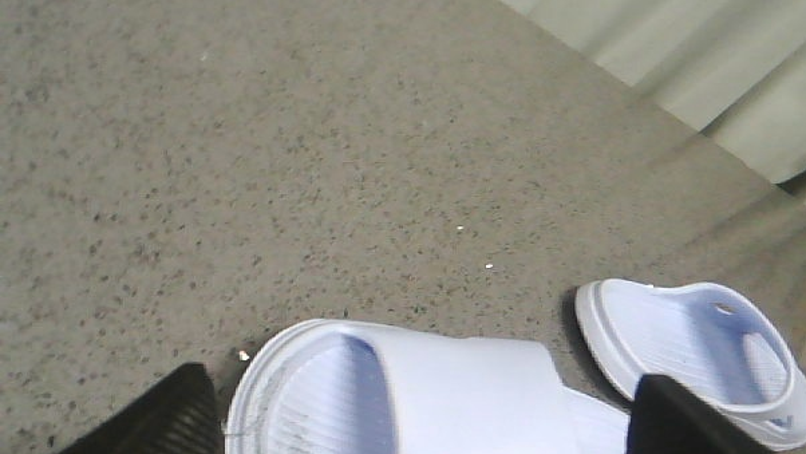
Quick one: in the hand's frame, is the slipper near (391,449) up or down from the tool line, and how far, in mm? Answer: The up/down move of the end effector in its own frame that lines it up with the slipper near (391,449) is 73 millimeters down.
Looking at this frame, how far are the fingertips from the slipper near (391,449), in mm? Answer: The fingertips are 111 millimeters from the slipper near (391,449).
